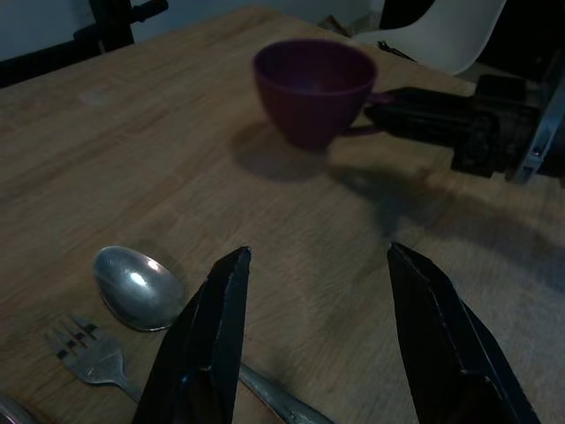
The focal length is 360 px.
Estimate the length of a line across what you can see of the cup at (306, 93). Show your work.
Physical size: about 8.3 cm
Endpoints: (264, 106), (377, 72)
Size in pixels = sqrt((377 - 264)^2 + (106 - 72)^2) = 118 px
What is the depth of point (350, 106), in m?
0.247
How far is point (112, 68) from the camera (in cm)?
43.7
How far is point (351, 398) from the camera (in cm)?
20.4
